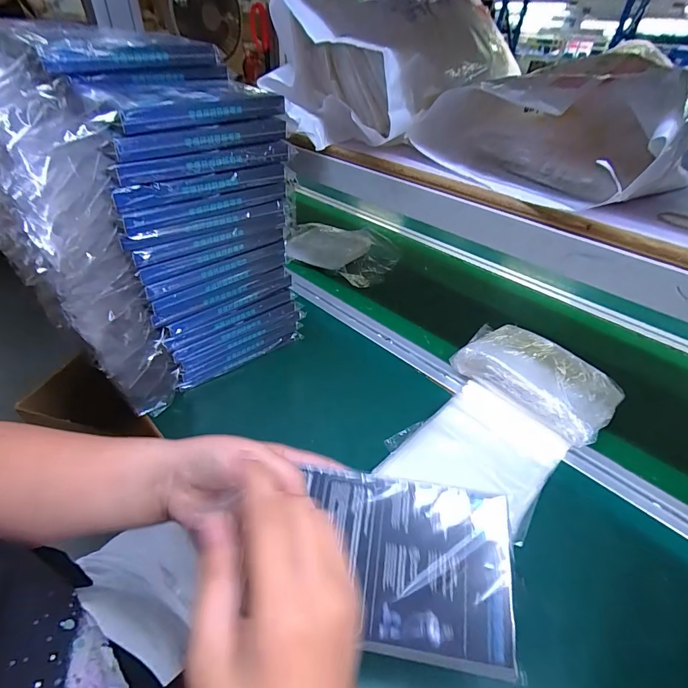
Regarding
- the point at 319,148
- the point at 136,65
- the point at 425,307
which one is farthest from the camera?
the point at 425,307

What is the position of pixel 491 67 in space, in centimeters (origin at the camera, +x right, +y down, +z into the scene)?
(21.4, -40.1, 53.4)

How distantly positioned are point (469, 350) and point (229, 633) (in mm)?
394

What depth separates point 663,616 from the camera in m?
0.299

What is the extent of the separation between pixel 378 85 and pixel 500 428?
1.695 ft

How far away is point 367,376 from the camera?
0.525 meters

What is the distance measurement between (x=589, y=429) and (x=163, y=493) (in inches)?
16.03

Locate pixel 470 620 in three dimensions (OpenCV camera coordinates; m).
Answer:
(0.077, 0.167, 0.223)

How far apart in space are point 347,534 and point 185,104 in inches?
14.25

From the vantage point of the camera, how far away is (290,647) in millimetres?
144

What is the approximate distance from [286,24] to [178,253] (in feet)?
1.047

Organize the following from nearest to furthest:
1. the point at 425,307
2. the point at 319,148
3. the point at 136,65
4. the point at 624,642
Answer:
the point at 624,642
the point at 136,65
the point at 319,148
the point at 425,307

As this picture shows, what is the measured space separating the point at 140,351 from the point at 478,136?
18.38 inches

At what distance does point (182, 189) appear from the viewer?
326 millimetres

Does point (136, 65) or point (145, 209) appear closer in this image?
point (145, 209)

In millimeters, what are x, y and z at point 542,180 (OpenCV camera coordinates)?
(215, -176, 398)

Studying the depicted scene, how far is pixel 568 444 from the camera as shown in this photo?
0.403m

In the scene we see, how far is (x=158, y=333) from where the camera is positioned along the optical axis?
0.388 meters

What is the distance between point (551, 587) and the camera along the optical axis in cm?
31.1

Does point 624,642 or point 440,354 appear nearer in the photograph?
point 624,642

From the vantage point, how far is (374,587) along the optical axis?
9.12 inches

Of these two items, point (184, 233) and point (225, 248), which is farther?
point (225, 248)

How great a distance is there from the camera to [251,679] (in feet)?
0.472
